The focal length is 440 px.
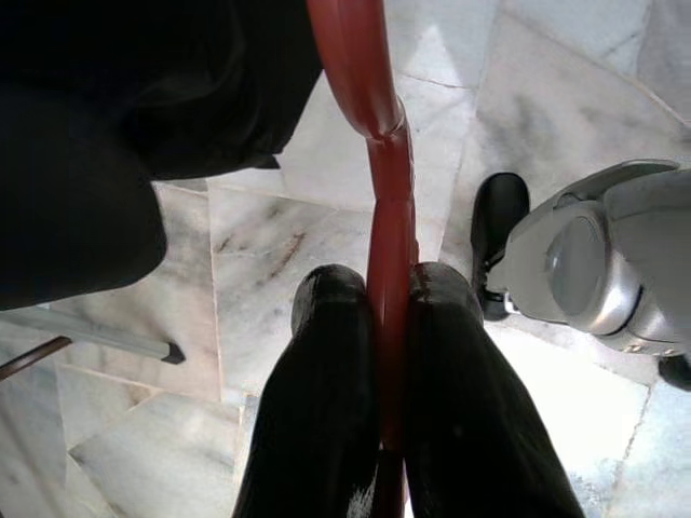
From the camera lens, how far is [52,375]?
813 mm

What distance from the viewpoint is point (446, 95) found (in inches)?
23.19

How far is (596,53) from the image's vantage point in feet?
1.810

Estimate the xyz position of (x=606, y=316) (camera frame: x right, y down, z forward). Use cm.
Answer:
(13.3, 3.1, 22.5)

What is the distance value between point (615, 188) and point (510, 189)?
0.354m

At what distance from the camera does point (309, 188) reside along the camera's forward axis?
0.641m

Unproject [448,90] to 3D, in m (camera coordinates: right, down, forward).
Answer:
(0.136, -0.223, 0.587)

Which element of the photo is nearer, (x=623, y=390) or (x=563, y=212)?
(x=563, y=212)

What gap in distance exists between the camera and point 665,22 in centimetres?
53.6

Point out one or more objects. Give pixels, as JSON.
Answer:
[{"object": "red hanger", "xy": [387, 217]}]

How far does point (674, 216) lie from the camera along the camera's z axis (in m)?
0.184

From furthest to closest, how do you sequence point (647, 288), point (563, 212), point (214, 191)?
point (214, 191), point (563, 212), point (647, 288)

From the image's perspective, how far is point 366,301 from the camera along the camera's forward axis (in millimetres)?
77

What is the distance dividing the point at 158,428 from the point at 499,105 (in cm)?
76.4

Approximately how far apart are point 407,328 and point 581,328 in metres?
0.209

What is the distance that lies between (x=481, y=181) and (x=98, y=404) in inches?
30.11

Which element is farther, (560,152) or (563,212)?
(560,152)

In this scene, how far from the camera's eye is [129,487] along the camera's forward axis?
82.3cm
